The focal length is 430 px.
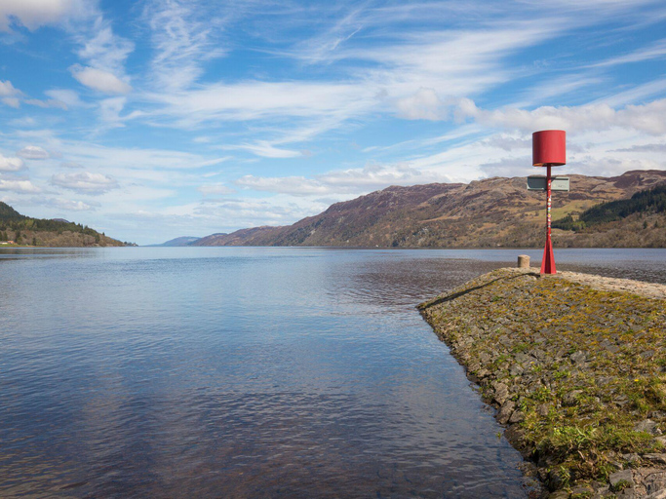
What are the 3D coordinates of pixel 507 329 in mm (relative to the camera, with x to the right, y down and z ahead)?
(10714, 4955, 25822)

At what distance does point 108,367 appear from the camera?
22119 millimetres

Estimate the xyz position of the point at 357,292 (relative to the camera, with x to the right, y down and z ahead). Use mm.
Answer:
(3238, 5736, 55623)

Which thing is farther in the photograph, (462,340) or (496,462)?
(462,340)

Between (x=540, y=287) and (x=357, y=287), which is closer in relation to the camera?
(x=540, y=287)

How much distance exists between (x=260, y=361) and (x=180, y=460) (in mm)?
11089

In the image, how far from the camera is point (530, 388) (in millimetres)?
17206

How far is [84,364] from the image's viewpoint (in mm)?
22813

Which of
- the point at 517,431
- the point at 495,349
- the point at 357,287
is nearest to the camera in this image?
the point at 517,431

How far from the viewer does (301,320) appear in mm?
36563

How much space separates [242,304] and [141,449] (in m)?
32.8

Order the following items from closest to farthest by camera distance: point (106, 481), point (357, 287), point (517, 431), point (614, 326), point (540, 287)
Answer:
point (106, 481)
point (517, 431)
point (614, 326)
point (540, 287)
point (357, 287)

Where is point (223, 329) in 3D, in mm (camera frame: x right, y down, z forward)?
(-8259, 6137, 32470)

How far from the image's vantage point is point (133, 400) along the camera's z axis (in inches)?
692

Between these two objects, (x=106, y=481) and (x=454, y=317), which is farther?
(x=454, y=317)

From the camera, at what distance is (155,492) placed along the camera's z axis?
36.0 feet

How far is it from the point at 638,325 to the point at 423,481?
12.7 meters

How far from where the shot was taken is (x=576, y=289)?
27.0m

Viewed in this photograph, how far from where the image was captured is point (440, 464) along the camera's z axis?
12410 millimetres

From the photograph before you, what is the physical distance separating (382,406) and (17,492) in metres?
11.7

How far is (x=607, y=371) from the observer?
604 inches

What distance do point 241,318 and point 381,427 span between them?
970 inches

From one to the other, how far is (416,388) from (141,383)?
41.3 ft
